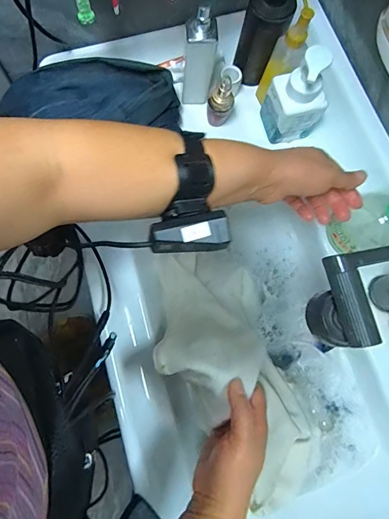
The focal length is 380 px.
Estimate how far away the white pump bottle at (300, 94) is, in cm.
53.9
